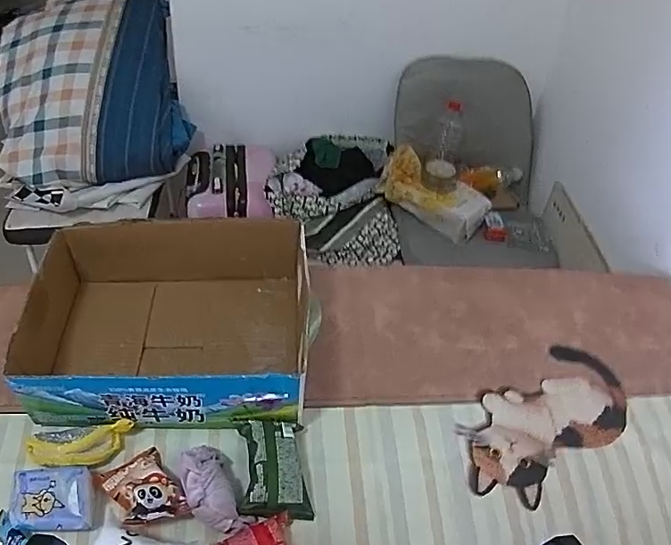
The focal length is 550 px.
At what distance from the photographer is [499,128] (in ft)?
4.798

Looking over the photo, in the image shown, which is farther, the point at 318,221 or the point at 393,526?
the point at 318,221

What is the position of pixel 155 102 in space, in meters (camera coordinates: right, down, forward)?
(-0.458, -0.464, 1.353)

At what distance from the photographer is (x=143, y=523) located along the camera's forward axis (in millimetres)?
513

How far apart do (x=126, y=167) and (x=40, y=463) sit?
0.952 m

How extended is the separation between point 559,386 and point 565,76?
966 millimetres

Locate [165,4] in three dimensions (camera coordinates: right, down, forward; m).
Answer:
(-0.462, -0.792, 1.401)

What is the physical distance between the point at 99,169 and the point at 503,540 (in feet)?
4.129

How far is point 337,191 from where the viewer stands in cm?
147.9

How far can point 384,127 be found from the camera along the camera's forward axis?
154.6 centimetres

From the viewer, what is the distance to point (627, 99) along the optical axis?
3.467 feet

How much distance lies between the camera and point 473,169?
148.5 cm

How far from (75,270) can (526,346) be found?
2.194 ft

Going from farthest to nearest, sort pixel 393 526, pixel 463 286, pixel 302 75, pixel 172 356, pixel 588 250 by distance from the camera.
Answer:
pixel 302 75, pixel 588 250, pixel 463 286, pixel 172 356, pixel 393 526

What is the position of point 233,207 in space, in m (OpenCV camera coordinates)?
(-0.248, -0.164, 1.341)

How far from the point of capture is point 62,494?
520 mm

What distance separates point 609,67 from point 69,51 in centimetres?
133.5

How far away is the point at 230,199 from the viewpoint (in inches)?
52.79

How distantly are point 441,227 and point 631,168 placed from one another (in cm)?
50.5

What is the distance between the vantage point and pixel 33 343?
0.612m

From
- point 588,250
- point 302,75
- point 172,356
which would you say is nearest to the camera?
point 172,356

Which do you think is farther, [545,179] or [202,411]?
[545,179]
